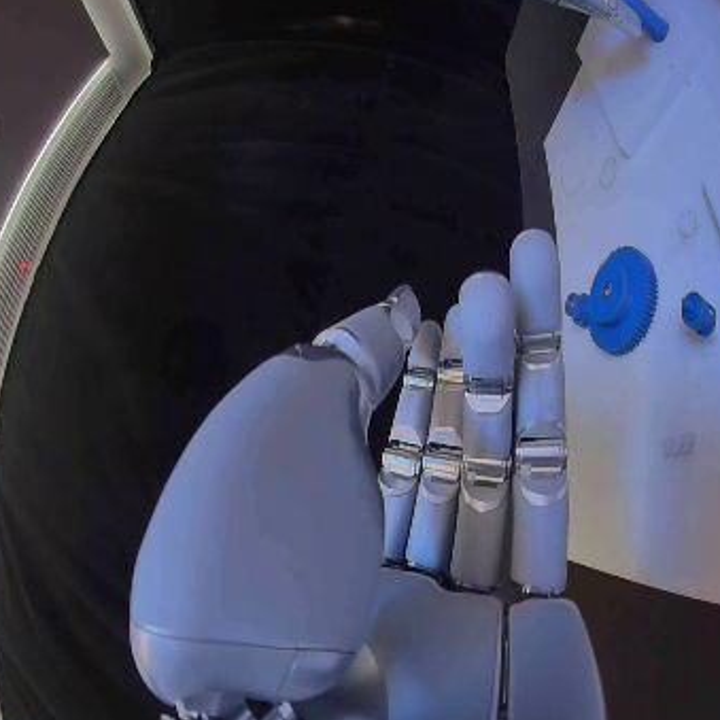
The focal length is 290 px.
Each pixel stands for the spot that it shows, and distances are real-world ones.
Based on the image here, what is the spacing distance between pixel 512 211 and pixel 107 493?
4.151ft

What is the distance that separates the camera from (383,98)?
0.831 meters

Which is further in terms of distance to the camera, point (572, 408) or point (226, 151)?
point (226, 151)

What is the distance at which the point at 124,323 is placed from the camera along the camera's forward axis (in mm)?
654

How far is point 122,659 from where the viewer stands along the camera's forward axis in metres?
0.438

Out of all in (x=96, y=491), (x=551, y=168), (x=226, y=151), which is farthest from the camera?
(x=226, y=151)

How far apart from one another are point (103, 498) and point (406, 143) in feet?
3.818

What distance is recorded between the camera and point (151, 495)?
548 millimetres

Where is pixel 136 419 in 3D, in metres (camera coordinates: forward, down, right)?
(0.592, 0.106, -0.557)

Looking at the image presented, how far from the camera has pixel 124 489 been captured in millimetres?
550

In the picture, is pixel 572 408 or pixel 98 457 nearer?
pixel 572 408

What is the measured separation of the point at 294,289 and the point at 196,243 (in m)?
0.322

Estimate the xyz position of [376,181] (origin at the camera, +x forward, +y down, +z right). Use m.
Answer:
(0.745, -0.389, 0.048)

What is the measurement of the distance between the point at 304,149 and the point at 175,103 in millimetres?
691

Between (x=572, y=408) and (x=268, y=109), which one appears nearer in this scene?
(x=572, y=408)

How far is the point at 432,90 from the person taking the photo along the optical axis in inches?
33.14

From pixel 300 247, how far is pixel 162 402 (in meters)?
0.453

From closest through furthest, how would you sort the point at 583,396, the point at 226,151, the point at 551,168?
the point at 583,396
the point at 551,168
the point at 226,151

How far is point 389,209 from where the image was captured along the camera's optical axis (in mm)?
722

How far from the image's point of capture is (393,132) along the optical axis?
2.605ft

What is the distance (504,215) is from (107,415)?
46.01 inches

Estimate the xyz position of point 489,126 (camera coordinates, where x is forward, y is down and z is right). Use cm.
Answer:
(81.4, -63.0, 42.9)

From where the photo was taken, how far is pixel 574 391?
20.4 cm
